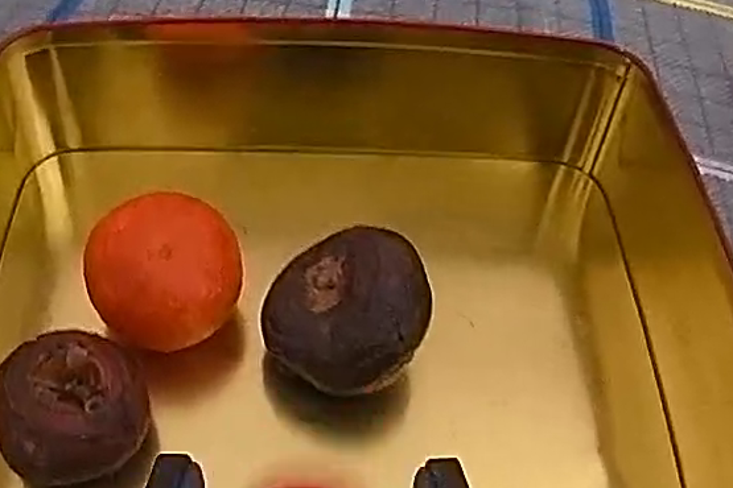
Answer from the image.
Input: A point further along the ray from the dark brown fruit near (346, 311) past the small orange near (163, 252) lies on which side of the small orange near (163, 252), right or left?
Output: left
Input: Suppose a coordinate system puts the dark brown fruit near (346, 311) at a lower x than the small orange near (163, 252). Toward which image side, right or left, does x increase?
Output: left
